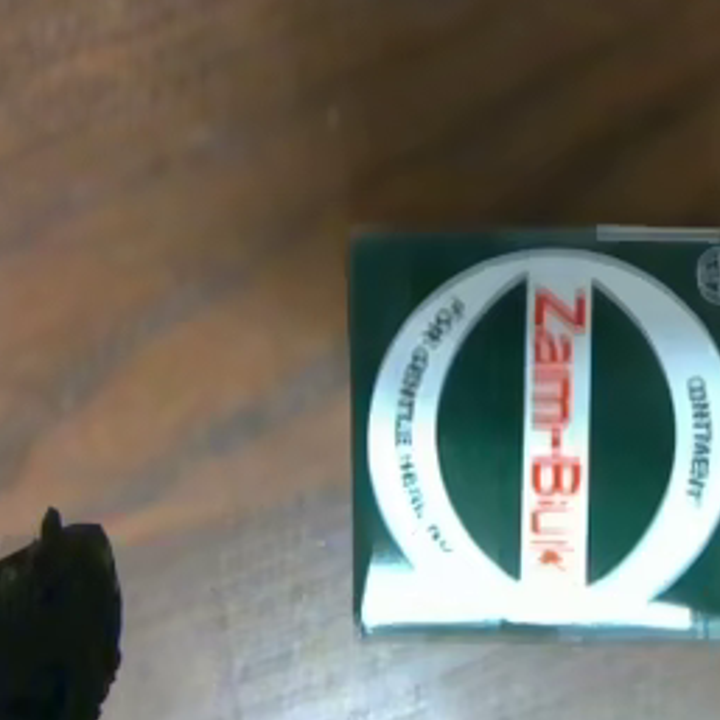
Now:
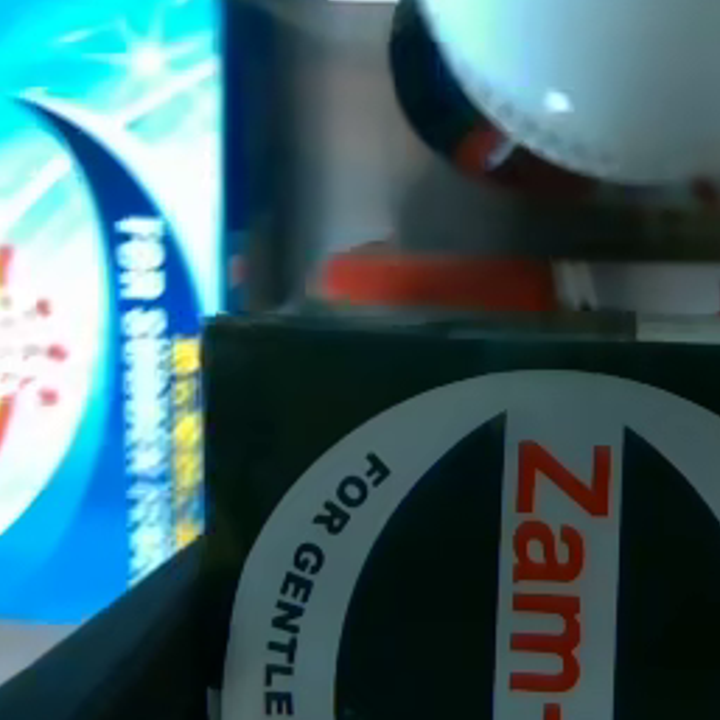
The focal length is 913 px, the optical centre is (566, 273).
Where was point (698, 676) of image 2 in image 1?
moved
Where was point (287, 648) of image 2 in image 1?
moved
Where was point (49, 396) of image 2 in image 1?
out of view
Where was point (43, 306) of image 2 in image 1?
out of view
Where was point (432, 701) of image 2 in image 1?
moved
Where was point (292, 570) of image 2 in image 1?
moved
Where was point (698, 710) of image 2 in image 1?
moved
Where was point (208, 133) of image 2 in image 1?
out of view
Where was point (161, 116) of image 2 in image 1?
out of view
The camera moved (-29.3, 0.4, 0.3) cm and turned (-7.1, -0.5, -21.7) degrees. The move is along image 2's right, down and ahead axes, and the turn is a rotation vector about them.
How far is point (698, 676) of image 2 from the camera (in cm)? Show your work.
In image 1: it moved, so can't triangulate
Depth by eye ≈ 7.5 cm
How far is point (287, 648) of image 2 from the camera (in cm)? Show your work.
In image 1: it moved, so can't triangulate
Depth by eye ≈ 7.6 cm
